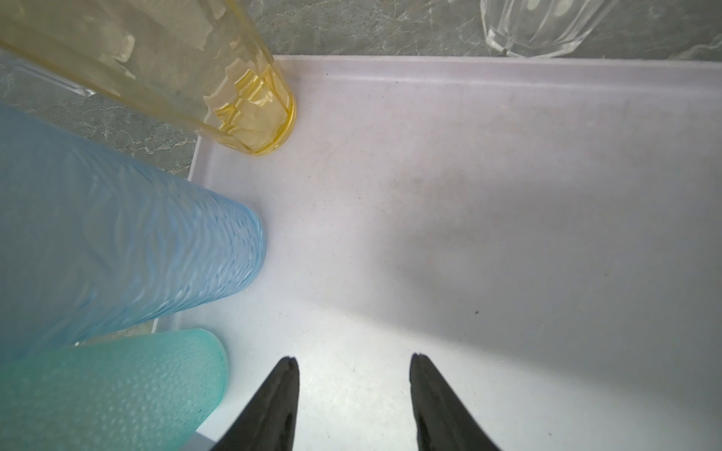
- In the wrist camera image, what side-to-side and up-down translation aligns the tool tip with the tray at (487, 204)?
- 0.081 m to the right, 0.030 m up
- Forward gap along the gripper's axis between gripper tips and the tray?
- 0.075 m
